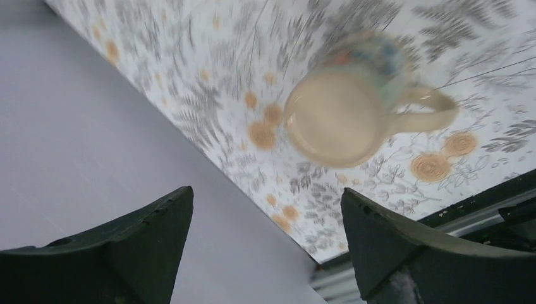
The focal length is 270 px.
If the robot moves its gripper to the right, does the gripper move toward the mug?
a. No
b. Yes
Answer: b.
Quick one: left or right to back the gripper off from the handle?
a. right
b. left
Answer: b.
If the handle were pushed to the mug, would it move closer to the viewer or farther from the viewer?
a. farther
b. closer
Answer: b.
